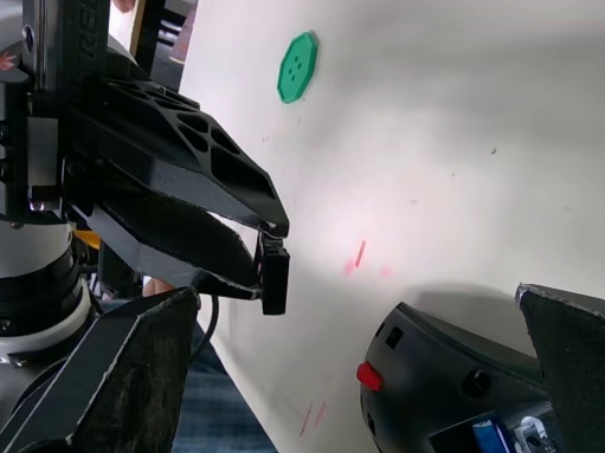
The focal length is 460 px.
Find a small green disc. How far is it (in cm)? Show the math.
Pixel: (297, 65)
Opposite edges: (286, 101), (309, 32)
Apparent size = sqrt((309 - 286)^2 + (101 - 32)^2) = 73 px
Physical size: about 4.5 cm
Depth = focal length * physical size / apparent size = 460 * 4.5 / 73 = 28.4 cm
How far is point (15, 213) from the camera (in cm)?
12.6
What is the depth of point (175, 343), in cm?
8.8
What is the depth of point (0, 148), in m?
0.115
